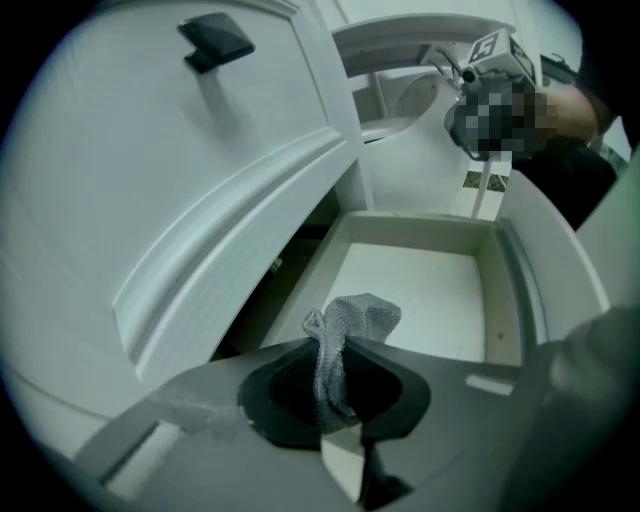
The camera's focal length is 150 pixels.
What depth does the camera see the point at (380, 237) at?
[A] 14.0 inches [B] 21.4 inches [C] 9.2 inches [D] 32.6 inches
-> C
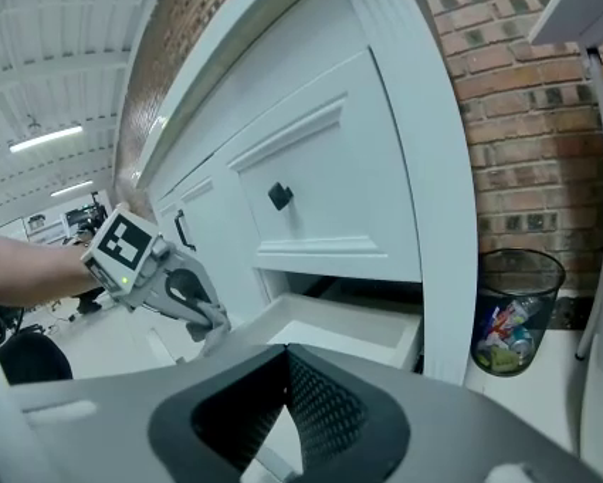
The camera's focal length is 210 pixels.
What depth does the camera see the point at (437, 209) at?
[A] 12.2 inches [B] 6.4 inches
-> B
